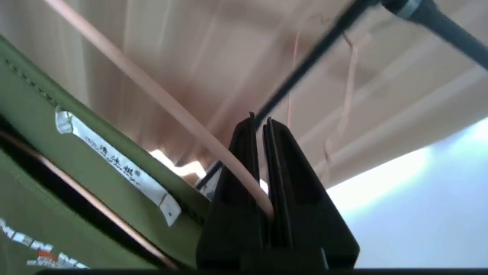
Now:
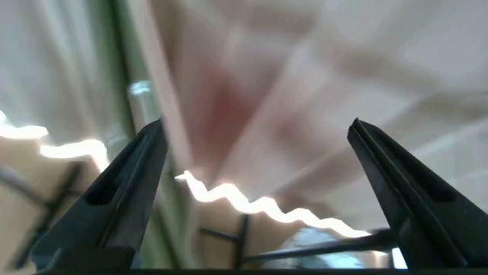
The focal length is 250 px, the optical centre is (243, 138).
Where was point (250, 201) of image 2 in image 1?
[180, 163]
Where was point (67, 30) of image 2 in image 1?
out of view
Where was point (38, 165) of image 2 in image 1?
out of view
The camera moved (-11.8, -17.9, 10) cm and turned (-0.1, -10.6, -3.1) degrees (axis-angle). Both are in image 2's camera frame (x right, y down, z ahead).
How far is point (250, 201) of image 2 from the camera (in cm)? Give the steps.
Match in image 1: (180, 163)
Lens distortion: small
With the camera's turn undone = (180, 163) rotated by (0.1, 10.6, 3.1) degrees = (226, 160)
Shift in y = 160 - 201 = -41 px
Pixels from centre = 160 - 138 = 22 px
Depth = (focal length * move down - pixels from centre * move ahead) / shift = (250 * (-17.9) - 22 * 10) / (-41) = (-4475 - 220) / (-41) = -4695 / (-41) = 114.5 cm
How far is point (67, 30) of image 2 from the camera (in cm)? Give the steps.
Match in image 1: out of view, so can't triangulate
Depth by eye: about 44.2 cm
